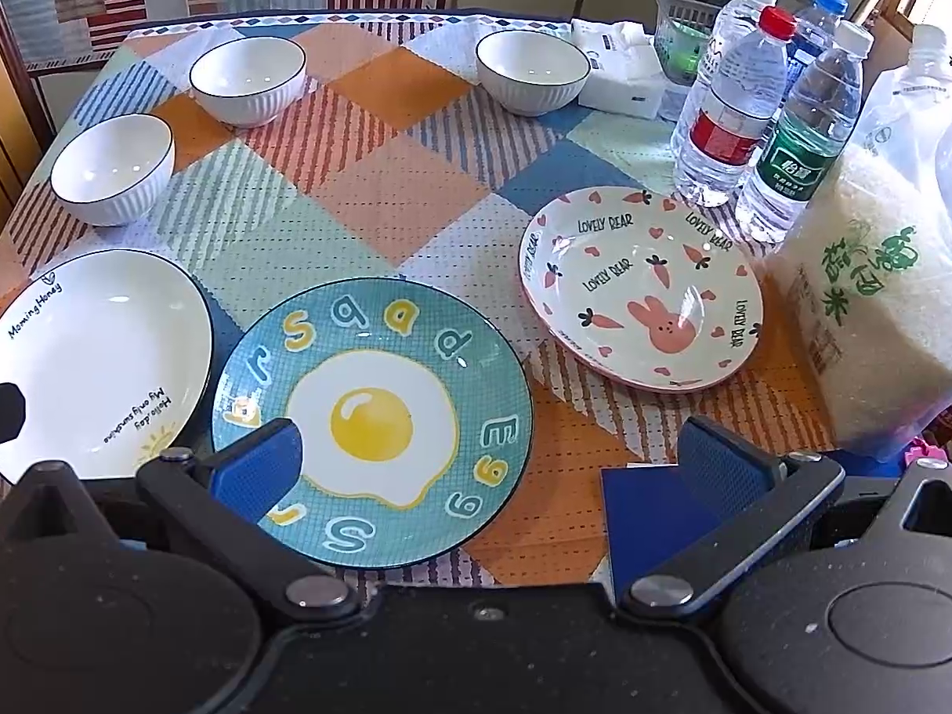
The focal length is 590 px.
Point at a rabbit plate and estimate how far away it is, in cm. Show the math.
Pixel: (642, 289)
Opposite edges: (540, 208), (741, 367)
Apparent span = √((741 − 540)² + (367 − 208)²) = 256 px
True span ≈ 19.9 cm
Depth = focal length × true span ÷ apparent span = 590 × 19.9 ÷ 256 = 45.9 cm
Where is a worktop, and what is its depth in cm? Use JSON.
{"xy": [371, 187], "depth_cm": 50.7}
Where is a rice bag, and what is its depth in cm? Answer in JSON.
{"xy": [888, 297], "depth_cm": 32.8}
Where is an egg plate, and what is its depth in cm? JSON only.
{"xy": [373, 422], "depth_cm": 36.3}
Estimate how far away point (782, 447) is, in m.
0.388
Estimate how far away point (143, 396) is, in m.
0.349
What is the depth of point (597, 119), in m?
0.615
